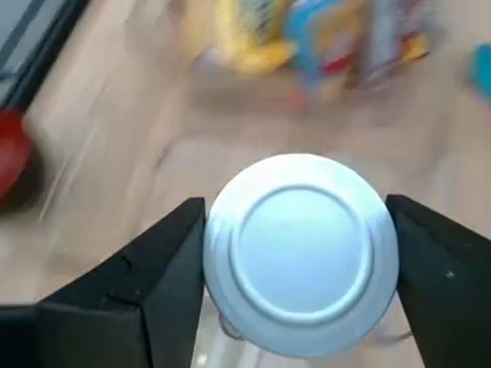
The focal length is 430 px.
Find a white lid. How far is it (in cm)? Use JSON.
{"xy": [298, 245], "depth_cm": 9.3}
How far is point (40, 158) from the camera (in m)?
0.384
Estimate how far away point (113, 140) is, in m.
0.446
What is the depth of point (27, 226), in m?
0.414
